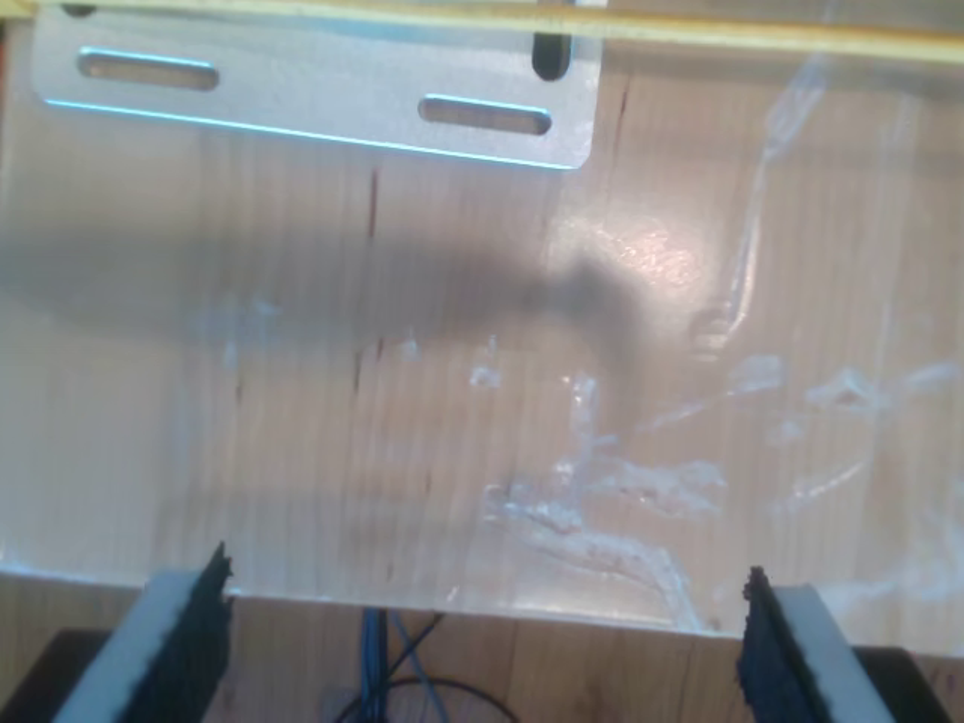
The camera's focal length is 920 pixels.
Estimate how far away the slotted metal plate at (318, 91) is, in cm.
20.3
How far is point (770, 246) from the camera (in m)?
0.225
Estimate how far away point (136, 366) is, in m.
0.214
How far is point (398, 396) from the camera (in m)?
0.220
